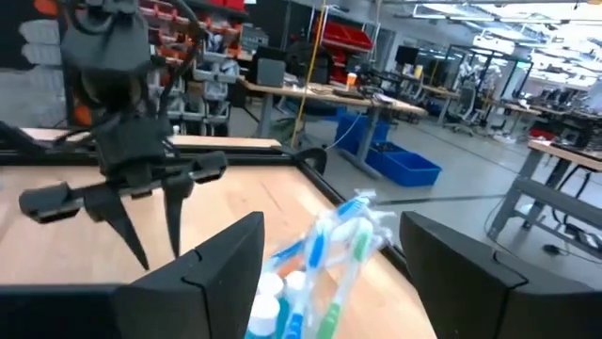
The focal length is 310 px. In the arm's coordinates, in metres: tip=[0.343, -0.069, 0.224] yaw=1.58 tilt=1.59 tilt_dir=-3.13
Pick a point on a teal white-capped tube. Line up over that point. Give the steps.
Teal white-capped tube: pixel (266, 307)
Going straight down, the gripper lands: below the image
Error right in the image ~ -0.016 m
Error up in the image ~ 0.086 m
Image right, in the arm's axes = (cos(yaw), sin(yaw)) = (cos(1.58), sin(1.58)) = (-0.009, 1.000)
Image up, in the arm's axes = (-sin(yaw), cos(yaw)) = (-1.000, -0.009)
Move = error right * image right + error up * image up = -0.016 * (-0.009, 1.000) + 0.086 * (-1.000, -0.009) = (-0.086, -0.017) m
New position = tip + move = (0.343, -0.069) + (-0.086, -0.017) = (0.257, -0.086) m
Length of the move = sqrt((-0.086)**2 + (-0.017)**2) = 0.088 m
Lined up before the move (within 0.02 m)? 0.088 >= 0.02, so no
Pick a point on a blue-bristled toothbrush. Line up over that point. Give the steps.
Blue-bristled toothbrush: pixel (362, 245)
Going straight down, the gripper lands: below the image
Error right in the image ~ 0.044 m
Error up in the image ~ 0.090 m
Image right, in the arm's axes = (cos(yaw), sin(yaw)) = (cos(1.58), sin(1.58)) = (-0.009, 1.000)
Image up, in the arm's axes = (-sin(yaw), cos(yaw)) = (-1.000, -0.009)
Move = error right * image right + error up * image up = 0.044 * (-0.009, 1.000) + 0.090 * (-1.000, -0.009) = (-0.090, 0.043) m
New position = tip + move = (0.343, -0.069) + (-0.090, 0.043) = (0.253, -0.026) m
Length of the move = sqrt((-0.090)**2 + 0.043**2) = 0.100 m
Lined up before the move (within 0.02 m)? 0.100 >= 0.02, so no
